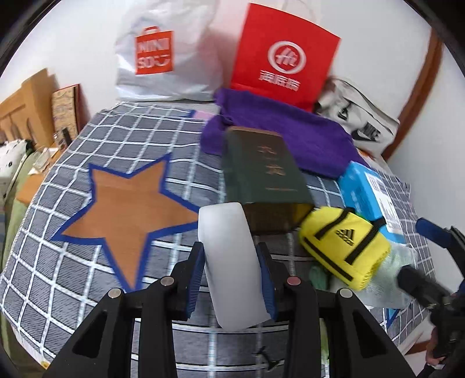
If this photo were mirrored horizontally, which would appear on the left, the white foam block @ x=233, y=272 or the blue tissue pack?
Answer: The blue tissue pack
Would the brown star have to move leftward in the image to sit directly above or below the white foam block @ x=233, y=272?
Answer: No
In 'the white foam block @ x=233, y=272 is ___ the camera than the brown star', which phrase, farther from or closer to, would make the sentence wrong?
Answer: Farther from
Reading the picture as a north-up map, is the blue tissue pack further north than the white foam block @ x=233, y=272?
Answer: Yes
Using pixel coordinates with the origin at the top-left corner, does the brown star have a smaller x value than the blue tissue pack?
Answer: Yes
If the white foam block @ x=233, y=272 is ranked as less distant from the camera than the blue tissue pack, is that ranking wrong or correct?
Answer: Correct
